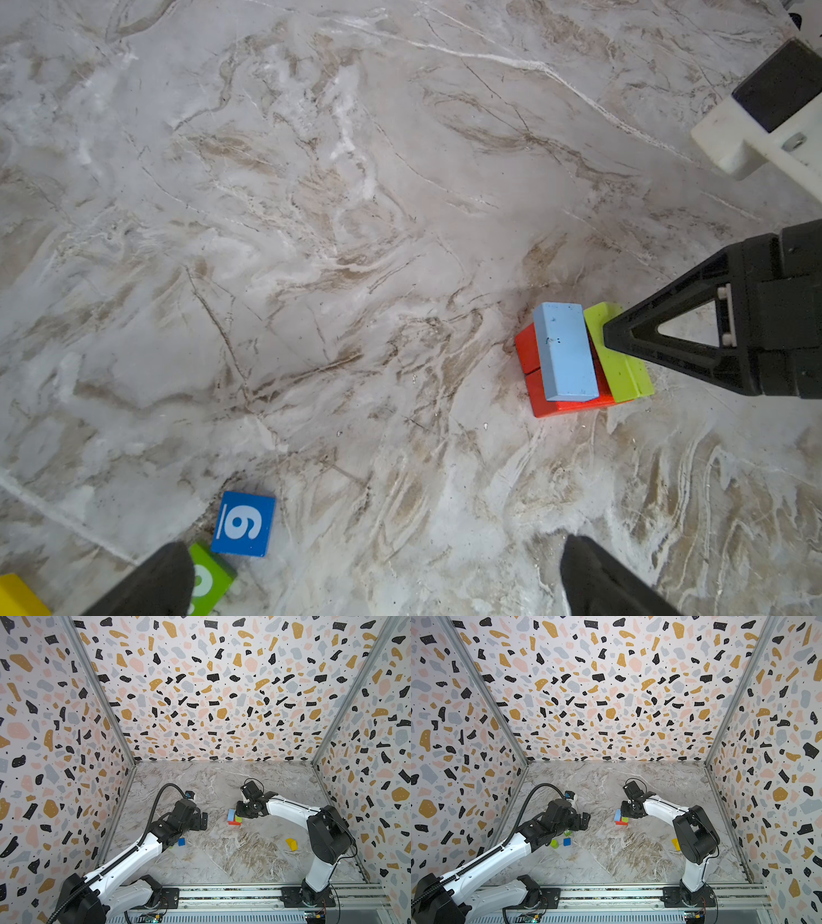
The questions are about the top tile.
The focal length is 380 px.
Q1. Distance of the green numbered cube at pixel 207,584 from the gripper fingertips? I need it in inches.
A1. 6.2

